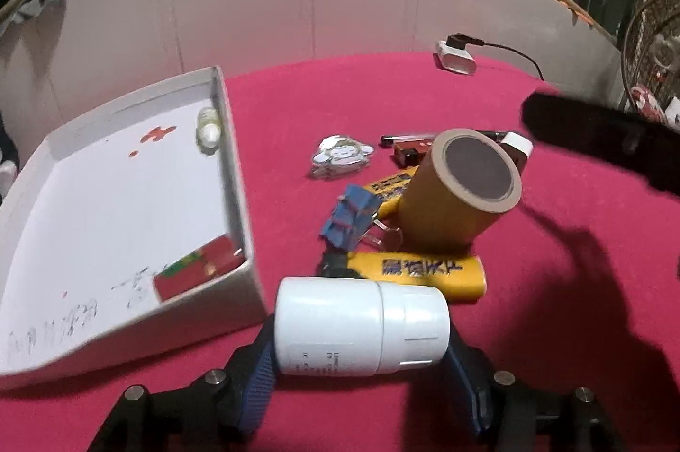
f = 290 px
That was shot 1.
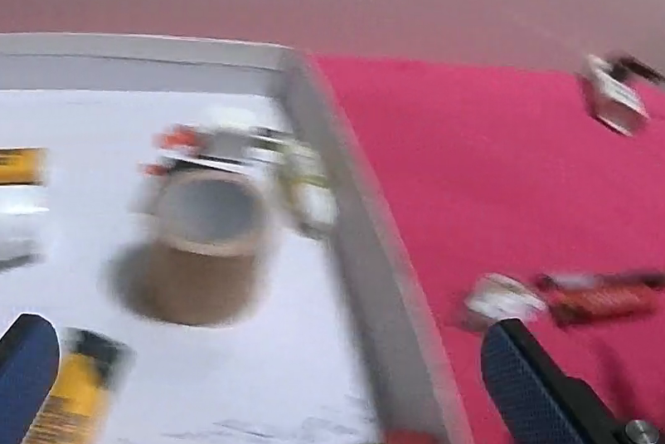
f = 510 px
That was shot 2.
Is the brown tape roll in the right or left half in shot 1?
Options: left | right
right
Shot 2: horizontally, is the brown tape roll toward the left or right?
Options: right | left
left
